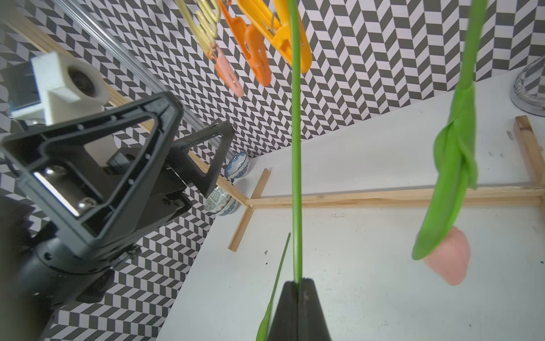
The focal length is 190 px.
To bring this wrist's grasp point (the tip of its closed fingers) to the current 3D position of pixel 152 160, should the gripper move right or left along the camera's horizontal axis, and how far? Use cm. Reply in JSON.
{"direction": "left", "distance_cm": 8.0}

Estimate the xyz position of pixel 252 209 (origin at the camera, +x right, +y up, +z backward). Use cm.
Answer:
(-9.8, -9.0, -58.1)

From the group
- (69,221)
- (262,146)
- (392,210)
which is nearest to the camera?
(69,221)

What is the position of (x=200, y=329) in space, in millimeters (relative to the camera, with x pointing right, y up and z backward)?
(-201, -332, -447)

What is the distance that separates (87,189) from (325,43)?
48.3 centimetres

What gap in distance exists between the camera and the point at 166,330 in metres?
0.516

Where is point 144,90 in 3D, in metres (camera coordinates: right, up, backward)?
(-0.493, 0.284, -0.662)

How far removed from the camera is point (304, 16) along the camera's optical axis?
40.8 centimetres

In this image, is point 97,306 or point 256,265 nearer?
point 256,265

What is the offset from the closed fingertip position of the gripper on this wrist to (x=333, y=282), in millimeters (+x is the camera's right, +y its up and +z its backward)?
(81, -120, -242)

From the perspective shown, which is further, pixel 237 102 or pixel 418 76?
pixel 237 102

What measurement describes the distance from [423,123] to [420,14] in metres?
0.187

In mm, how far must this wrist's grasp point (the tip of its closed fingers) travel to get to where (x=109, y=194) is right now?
115

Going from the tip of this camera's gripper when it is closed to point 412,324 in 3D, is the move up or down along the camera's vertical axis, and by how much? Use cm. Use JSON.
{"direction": "down", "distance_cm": 12.9}

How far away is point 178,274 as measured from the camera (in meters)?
0.663

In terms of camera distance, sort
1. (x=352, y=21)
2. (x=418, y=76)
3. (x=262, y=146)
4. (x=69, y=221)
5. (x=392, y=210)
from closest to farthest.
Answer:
(x=69, y=221) → (x=392, y=210) → (x=352, y=21) → (x=418, y=76) → (x=262, y=146)

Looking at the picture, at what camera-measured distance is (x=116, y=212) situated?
0.337 ft

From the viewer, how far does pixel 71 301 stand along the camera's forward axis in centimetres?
15.2

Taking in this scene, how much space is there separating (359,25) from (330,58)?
83 millimetres

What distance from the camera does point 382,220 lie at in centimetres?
34.7

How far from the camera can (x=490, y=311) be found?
0.220 m

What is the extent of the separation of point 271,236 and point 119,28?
724 millimetres

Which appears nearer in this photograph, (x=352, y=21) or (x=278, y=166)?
(x=352, y=21)

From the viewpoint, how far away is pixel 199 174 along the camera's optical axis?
0.654ft

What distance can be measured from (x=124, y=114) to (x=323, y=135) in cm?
53.6

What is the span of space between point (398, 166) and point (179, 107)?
0.402m

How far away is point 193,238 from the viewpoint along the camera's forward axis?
72.0cm
